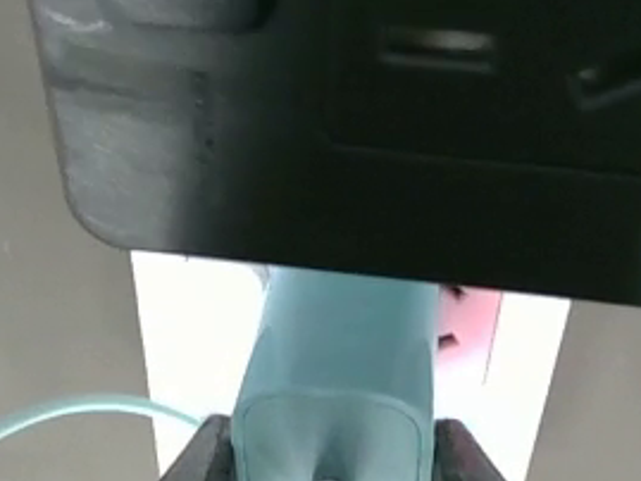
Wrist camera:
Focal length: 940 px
How far does the spot at pixel (320, 125) sit from the pale blue plug seen at (337, 432)? Answer in a sentence.

The direct distance between the pale blue plug seen at (337, 432) and the spot at pixel (320, 125) works out to 60mm.

Which is farther away in this picture, the pale blue plug seen at (337, 432) or the spot at pixel (144, 120)? Answer in a sentence.

When the pale blue plug seen at (337, 432) and the spot at pixel (144, 120) are compared by camera distance, the farther is the pale blue plug seen at (337, 432).

Which one's nearer, the spot at pixel (320, 125) or the spot at pixel (34, 251)? Answer in a sentence.

Out of the spot at pixel (320, 125) and the spot at pixel (34, 251), closest to the camera is the spot at pixel (320, 125).

how far away is the spot at pixel (425, 267) from the camera in this shot
Answer in a sentence.

The spot at pixel (425, 267) has a depth from the camera of 79mm.

I want to know how far the spot at pixel (585, 413) is from the camera. Answer in a sentence.

In camera coordinates, the spot at pixel (585, 413) has a depth of 207mm.

depth check: the spot at pixel (580, 305) vs the spot at pixel (41, 401), which is farther
Answer in a sentence.

Comparing how far the spot at pixel (580, 305) and the spot at pixel (41, 401) are from the camera, the farther is the spot at pixel (41, 401).

How distant is the spot at pixel (425, 267) from the spot at pixel (585, 413)? Answer in a sentence.

distance from the spot at pixel (585, 413) to the spot at pixel (425, 267) is roughly 143mm

Using depth, how far is the spot at pixel (580, 305) from the spot at pixel (34, 251)? Answer in a sentence.

The spot at pixel (34, 251) lies at a distance from the spot at pixel (580, 305) of about 118mm.

